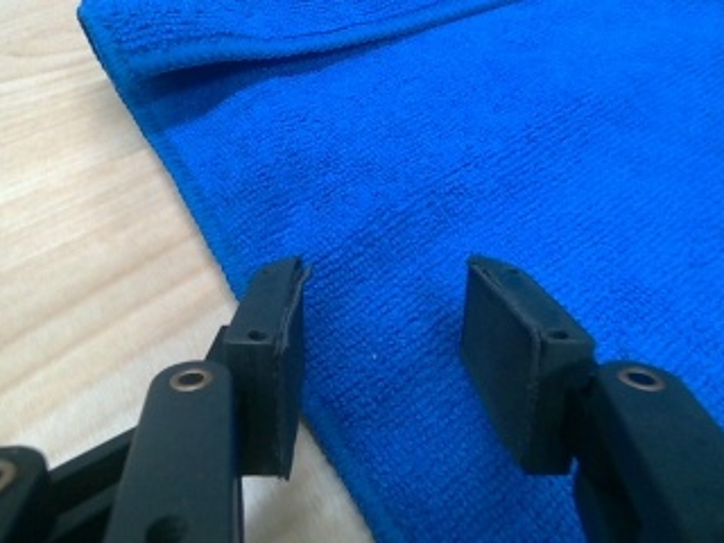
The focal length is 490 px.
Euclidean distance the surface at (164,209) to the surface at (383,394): 7.9 cm.
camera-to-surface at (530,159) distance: 13.2 cm.
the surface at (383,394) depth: 9.2 cm.
